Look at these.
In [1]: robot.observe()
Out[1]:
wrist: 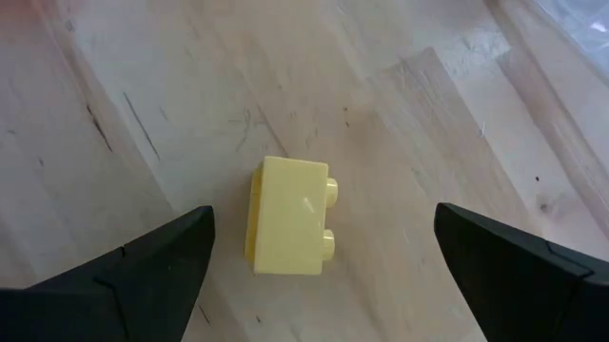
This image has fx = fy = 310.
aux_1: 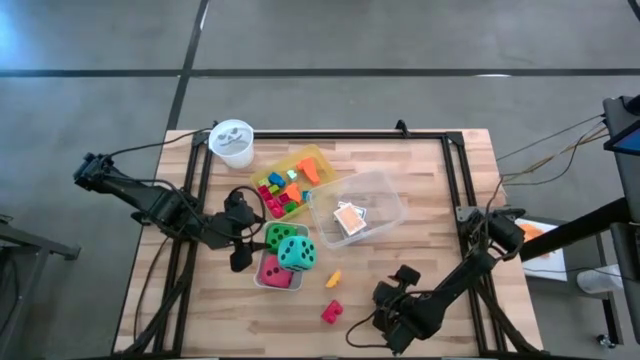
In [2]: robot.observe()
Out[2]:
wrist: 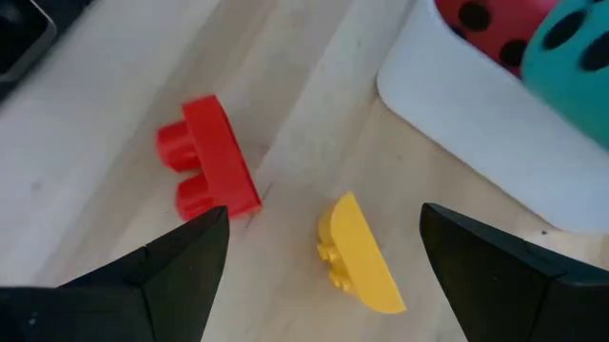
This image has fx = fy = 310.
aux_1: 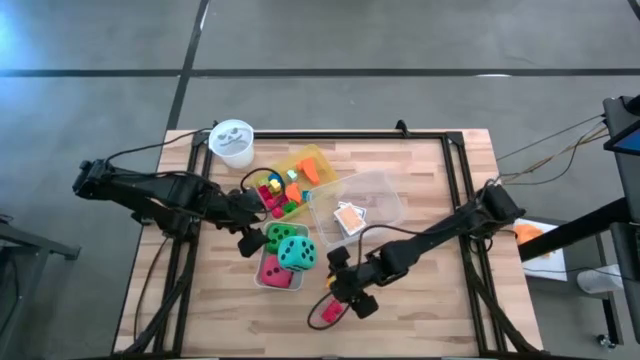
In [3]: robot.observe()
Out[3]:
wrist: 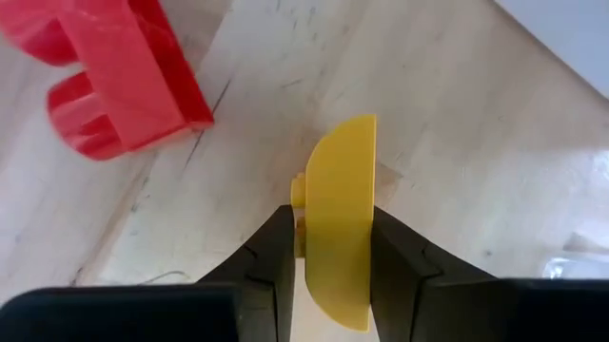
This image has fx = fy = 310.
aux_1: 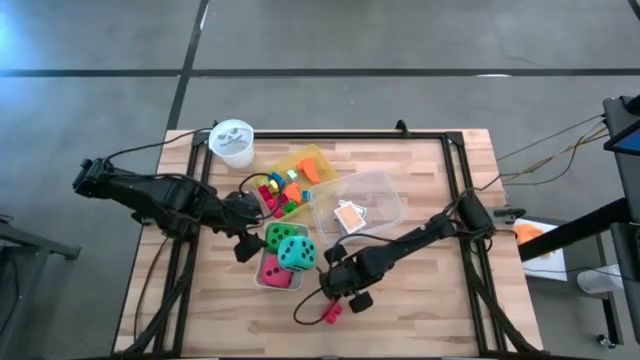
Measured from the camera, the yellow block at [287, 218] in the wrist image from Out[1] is 8.3 cm away.
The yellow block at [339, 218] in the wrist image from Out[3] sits 8.7 cm from the camera.
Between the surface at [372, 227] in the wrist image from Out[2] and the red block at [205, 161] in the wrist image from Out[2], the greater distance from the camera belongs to the surface at [372, 227] in the wrist image from Out[2].
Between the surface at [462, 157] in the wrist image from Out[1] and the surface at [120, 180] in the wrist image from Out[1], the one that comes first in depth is the surface at [120, 180] in the wrist image from Out[1].
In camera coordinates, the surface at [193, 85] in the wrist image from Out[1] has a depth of 11.2 cm.
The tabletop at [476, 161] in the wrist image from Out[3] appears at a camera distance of 13.1 cm.
